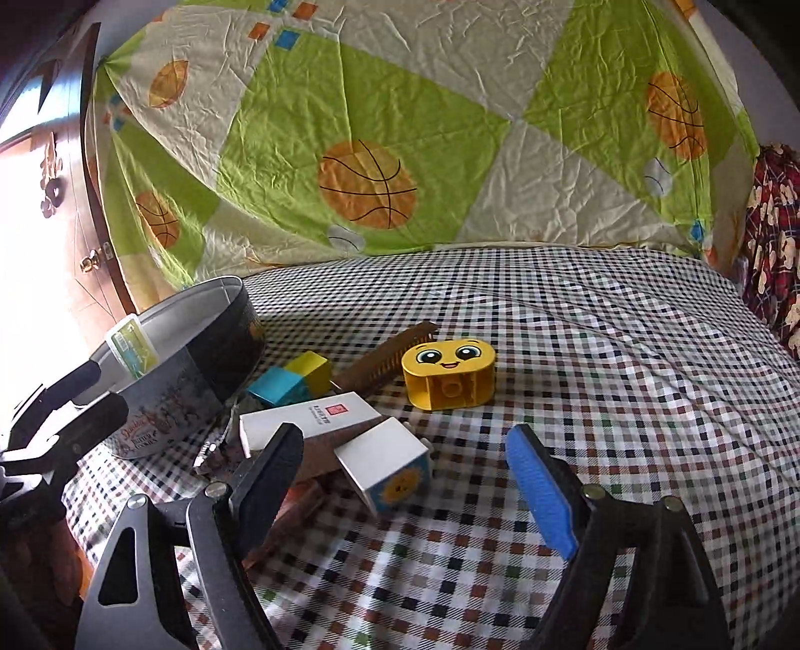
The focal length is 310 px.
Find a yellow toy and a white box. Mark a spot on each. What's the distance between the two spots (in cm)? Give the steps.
Yellow toy: at (445, 375), depth ≈ 18.7 cm
White box: at (334, 420), depth ≈ 16.0 cm
Difference in the image plane ≈ 6.7 cm
Depth difference = 18.7 - 16.0 = 2.7 cm
Total distance = sqrt(difference in the image plane^2 + depth difference^2) = sqrt(6.7^2 + 2.7^2) = 7.2 cm
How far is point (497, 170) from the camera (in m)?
0.384
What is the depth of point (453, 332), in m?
0.282
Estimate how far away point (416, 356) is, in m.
0.207
